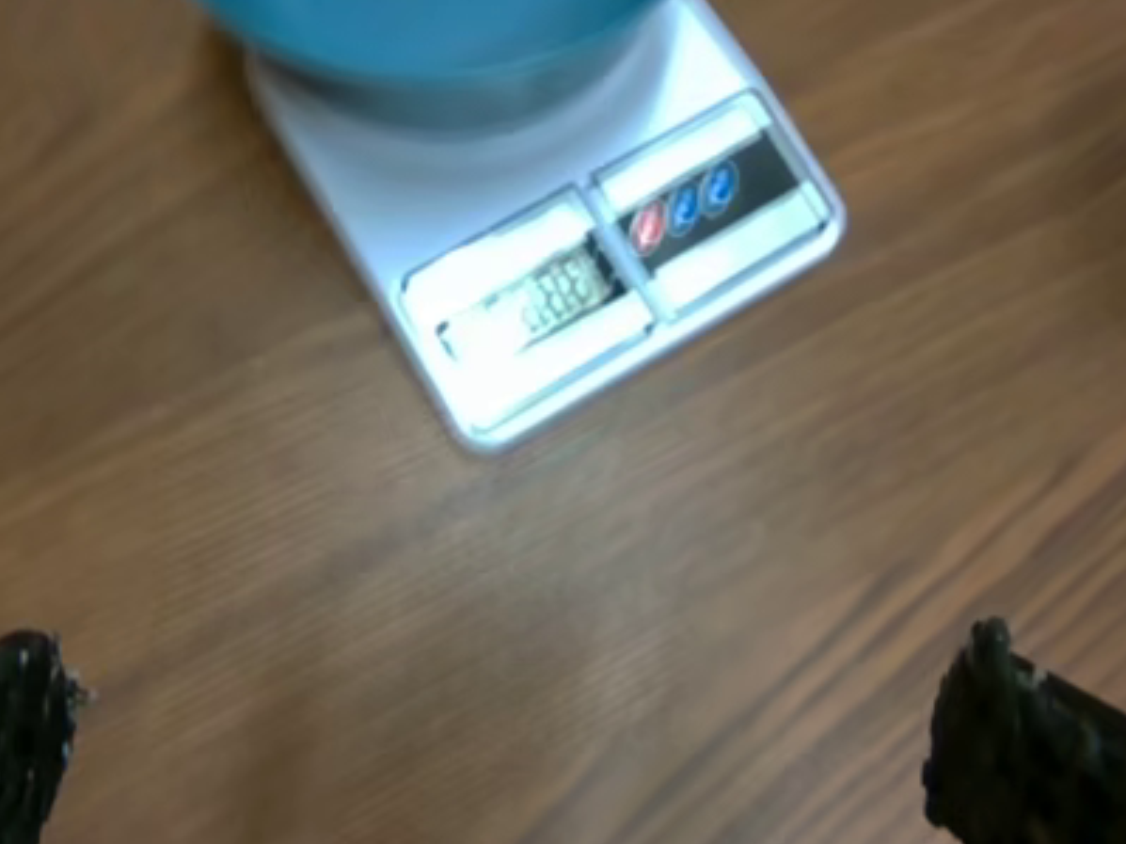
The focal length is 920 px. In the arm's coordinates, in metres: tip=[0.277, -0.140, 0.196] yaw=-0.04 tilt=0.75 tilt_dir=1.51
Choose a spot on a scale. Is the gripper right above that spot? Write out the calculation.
Scale: at (560, 241)
Going straight down, the gripper lands at: (499, 655)
Offset right in the image: about 0.019 m
Offset up in the image: about 0.132 m
Image right, in the arm's axes = (cos(yaw), sin(yaw)) = (cos(-0.04), sin(-0.04)) = (0.999, -0.040)
Image up, in the arm's axes = (-sin(yaw), cos(yaw)) = (0.040, 0.999)
Move = offset right * image right + offset up * image up = 0.019 * (0.999, -0.040) + 0.132 * (0.040, 0.999) = (0.024, 0.131) m
Target = tip + move = (0.277, -0.140) + (0.024, 0.131) = (0.301, -0.009) m
Length of the move = sqrt(0.024^2 + 0.131^2) = 0.133 m
Lined up (within 0.02 m)? 0.133 >= 0.02, so no
